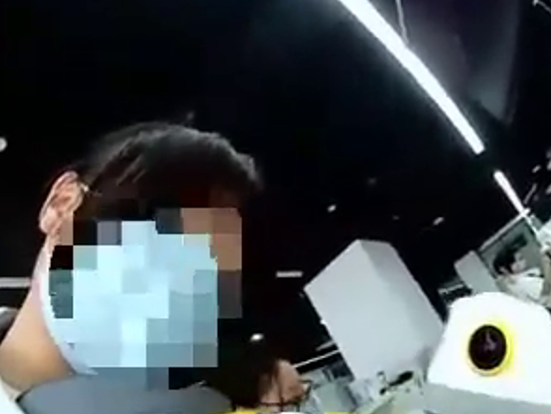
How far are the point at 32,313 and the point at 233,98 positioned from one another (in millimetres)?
2685

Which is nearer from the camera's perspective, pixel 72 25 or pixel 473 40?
pixel 473 40

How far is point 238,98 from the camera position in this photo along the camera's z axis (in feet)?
9.207

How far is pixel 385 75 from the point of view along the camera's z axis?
3071mm

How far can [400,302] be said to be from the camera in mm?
4140

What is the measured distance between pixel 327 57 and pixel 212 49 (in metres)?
0.858

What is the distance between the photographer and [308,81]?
2.888m

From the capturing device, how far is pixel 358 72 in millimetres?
2964

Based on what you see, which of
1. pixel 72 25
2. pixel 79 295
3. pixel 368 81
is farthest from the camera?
pixel 368 81

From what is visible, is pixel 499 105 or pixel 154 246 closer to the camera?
pixel 154 246

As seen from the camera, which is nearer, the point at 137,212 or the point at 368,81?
the point at 137,212

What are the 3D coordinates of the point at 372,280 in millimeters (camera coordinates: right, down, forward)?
(1105, 822, 4374)

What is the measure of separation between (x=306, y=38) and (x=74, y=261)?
2649mm

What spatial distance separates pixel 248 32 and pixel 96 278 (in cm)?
245.7

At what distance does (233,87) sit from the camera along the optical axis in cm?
270.9

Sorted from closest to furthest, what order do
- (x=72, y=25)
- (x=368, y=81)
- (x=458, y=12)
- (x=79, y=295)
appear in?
(x=79, y=295) → (x=458, y=12) → (x=72, y=25) → (x=368, y=81)

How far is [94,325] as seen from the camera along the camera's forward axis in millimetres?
225

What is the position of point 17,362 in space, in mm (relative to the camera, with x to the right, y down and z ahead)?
(-190, 108, 228)

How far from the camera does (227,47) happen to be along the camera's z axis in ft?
7.989

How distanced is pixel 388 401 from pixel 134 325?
3.375m

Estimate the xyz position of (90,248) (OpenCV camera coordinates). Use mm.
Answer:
(-123, 25, 244)

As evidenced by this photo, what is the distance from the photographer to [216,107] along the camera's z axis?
2.799 m

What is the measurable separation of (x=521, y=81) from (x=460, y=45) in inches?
6.57
